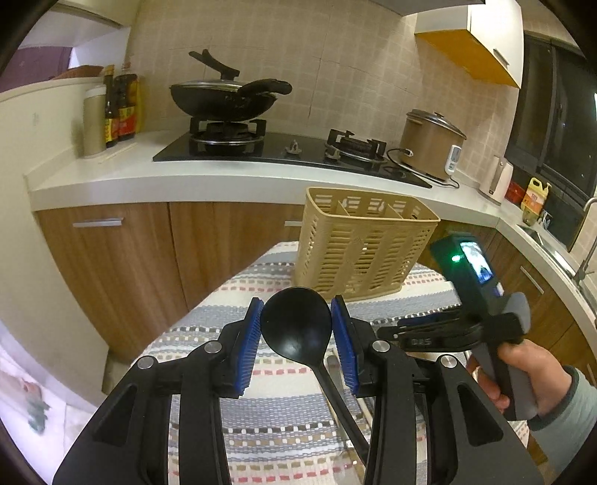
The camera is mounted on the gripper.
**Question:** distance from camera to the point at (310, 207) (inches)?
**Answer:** 9.9

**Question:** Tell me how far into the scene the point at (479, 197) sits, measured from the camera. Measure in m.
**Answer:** 0.794

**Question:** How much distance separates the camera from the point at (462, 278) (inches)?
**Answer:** 6.2

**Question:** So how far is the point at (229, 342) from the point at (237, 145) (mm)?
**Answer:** 542

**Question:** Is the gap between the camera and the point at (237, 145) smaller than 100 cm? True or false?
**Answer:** true

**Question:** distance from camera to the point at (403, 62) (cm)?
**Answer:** 73.1

